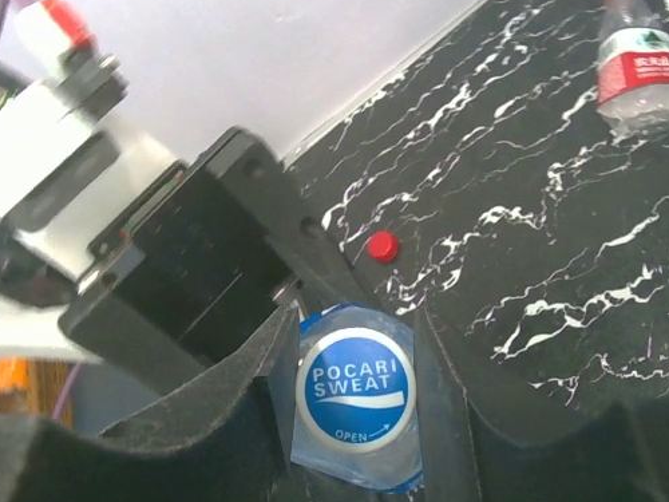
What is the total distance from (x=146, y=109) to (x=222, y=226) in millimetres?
538

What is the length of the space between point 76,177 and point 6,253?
166 mm

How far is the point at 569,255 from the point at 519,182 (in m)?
0.09

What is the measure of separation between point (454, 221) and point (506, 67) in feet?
0.62

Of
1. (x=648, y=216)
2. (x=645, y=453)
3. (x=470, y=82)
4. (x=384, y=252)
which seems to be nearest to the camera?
(x=645, y=453)

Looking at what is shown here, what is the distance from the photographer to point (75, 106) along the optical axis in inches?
7.04

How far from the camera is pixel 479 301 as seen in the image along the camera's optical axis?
539mm

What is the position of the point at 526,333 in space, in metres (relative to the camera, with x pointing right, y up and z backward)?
(0.170, -0.073, -0.503)

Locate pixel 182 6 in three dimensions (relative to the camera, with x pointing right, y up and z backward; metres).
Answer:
(-0.165, 0.267, -0.636)

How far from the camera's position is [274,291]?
0.27 m

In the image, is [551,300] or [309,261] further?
[551,300]

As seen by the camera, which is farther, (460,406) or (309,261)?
(309,261)

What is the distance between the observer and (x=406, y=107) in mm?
686

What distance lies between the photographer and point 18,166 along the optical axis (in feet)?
0.57

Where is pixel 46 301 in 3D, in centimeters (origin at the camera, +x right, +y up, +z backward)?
(-16.3, -2.9, -33.8)

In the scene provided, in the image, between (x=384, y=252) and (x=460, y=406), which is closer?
(x=460, y=406)

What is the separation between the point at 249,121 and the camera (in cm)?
77.7

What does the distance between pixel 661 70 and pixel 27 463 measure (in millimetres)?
564

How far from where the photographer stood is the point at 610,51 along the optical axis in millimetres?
506

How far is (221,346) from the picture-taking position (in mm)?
259

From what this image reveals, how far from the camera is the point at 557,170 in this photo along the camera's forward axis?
0.55m

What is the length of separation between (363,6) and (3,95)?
0.55m

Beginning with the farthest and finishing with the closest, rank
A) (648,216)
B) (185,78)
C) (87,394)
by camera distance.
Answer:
(87,394), (185,78), (648,216)
